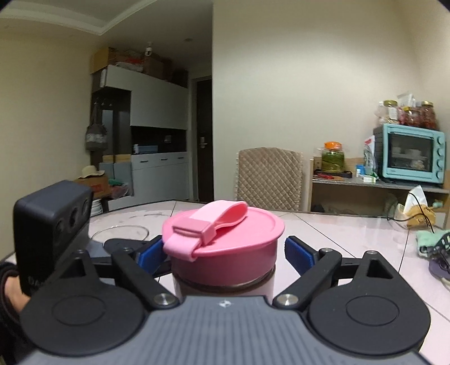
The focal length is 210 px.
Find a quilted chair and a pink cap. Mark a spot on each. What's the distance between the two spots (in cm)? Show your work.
Quilted chair: at (270, 182), depth: about 127.9 cm
Pink cap: at (225, 239), depth: about 12.1 cm
Offset across the image: about 28.0 cm
Depth offset = 127.9 - 12.1 = 115.8 cm
Distance = sqrt(offset across the image^2 + depth offset^2) = sqrt(28.0^2 + 115.8^2) = 119.1 cm
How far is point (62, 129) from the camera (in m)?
1.691
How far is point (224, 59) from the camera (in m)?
1.426
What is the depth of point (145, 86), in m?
2.332
